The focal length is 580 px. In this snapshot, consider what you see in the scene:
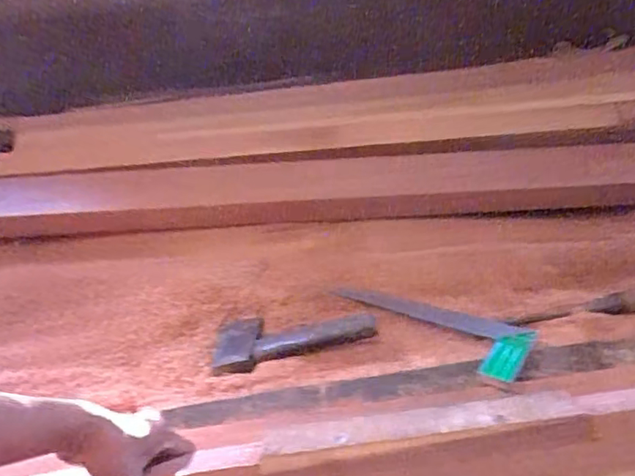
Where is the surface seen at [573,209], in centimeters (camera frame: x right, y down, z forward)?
(42.3, -4.8, 92.6)

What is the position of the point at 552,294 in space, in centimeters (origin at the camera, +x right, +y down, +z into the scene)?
(33.1, 8.0, 79.5)

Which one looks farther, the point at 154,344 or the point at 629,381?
the point at 154,344

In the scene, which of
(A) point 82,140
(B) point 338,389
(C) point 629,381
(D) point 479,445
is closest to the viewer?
(D) point 479,445

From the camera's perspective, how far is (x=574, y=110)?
38.72 inches

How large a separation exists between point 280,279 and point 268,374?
17.0 cm

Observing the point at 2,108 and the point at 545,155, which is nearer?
the point at 545,155

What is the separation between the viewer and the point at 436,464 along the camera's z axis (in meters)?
0.552

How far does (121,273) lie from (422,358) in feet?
1.648

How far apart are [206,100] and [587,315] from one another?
73.5 centimetres

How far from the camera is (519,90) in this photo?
0.994 metres

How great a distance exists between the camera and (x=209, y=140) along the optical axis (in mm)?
1070

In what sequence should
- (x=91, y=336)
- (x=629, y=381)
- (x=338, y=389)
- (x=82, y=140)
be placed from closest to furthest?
(x=629, y=381) → (x=338, y=389) → (x=91, y=336) → (x=82, y=140)

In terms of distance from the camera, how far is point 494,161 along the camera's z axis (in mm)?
946

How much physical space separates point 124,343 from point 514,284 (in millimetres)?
573

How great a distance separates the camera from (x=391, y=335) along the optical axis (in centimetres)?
77.5

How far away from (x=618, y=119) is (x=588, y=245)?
24.7 cm

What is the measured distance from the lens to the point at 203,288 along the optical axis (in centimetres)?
89.4

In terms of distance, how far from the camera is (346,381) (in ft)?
2.327

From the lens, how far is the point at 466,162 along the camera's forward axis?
938 mm

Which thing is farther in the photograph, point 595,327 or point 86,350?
point 86,350

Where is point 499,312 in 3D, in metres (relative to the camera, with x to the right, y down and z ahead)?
(0.252, 0.102, 0.783)

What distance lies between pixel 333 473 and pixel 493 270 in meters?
0.418
